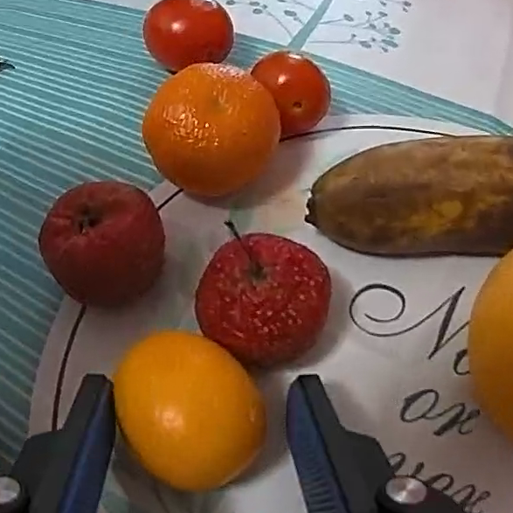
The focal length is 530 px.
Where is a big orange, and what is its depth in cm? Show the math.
Position in the image: (210, 127)
Endpoints: (152, 99), (270, 158)
Size in the image = √((270 − 152)² + (158 − 99)²) = 132 px
Physical size ≈ 3.8 cm
Depth = focal length × physical size / size in the image = 530 × 3.8 / 132 = 15.3 cm
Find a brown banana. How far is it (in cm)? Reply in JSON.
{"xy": [433, 194], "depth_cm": 12.9}
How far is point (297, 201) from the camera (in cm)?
16.4
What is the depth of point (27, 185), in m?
0.178
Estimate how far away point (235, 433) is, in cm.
10.1
